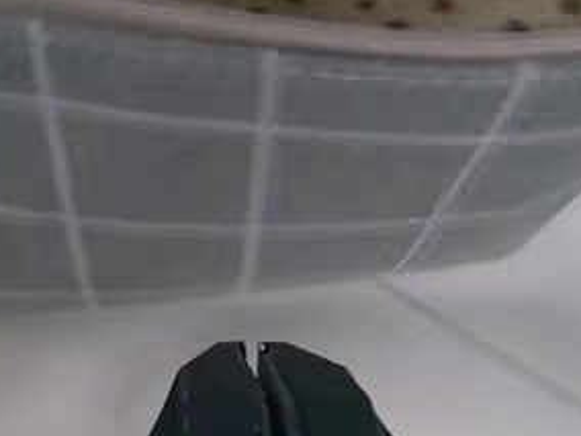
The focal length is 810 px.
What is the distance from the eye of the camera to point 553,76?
157 millimetres

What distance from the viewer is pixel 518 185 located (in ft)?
0.63

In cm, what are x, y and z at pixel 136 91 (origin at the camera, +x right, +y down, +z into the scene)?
(-2.7, -2.2, 14.1)

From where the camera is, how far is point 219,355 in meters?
0.08

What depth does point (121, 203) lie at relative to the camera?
168 millimetres

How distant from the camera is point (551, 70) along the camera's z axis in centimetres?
15.5

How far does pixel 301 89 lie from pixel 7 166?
0.06 meters

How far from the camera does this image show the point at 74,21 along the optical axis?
0.421 ft

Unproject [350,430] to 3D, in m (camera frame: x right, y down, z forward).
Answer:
(0.005, 0.019, 0.072)

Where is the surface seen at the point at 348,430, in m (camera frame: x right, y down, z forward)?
(0.005, 0.019, 0.072)

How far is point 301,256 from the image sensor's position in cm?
20.5

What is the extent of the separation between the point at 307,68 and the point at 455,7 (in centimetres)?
3.9

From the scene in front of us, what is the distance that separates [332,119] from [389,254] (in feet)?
0.23

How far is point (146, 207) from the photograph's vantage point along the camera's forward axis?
170 mm

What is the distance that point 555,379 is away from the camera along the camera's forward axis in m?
0.26

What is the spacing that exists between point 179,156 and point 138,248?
0.04 m

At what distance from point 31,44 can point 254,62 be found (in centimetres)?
3.7
